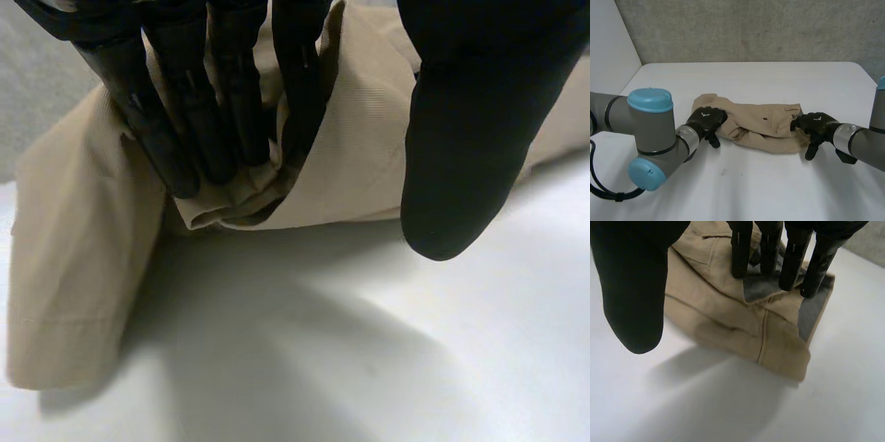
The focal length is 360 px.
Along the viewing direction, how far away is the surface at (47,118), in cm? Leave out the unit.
53.9
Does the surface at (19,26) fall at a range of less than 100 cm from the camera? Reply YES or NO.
YES
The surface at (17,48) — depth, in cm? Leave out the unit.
49.6
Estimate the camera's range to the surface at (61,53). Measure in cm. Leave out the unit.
52.5
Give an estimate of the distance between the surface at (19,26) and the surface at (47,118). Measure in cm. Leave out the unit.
12.1
